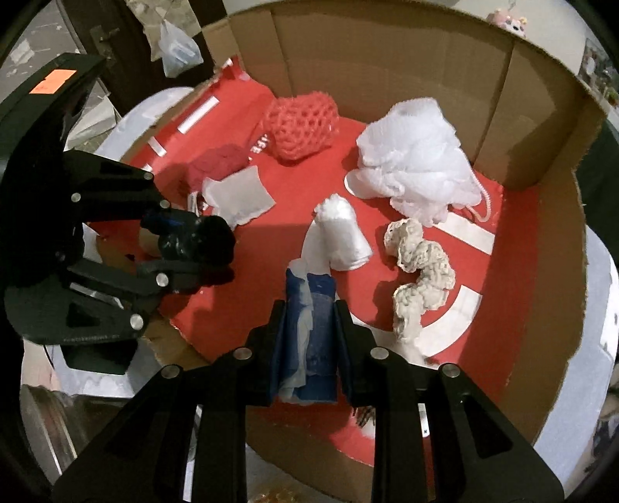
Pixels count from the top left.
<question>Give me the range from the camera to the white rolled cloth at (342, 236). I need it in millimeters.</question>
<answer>146 mm</answer>
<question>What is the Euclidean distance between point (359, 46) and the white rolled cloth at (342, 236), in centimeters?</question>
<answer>16.7 cm</answer>
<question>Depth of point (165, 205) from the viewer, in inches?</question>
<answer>5.2 in</answer>
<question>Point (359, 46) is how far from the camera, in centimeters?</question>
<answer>14.7 cm</answer>
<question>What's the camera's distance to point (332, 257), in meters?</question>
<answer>0.148 m</answer>
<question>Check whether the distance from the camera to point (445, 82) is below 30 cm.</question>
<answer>Yep</answer>
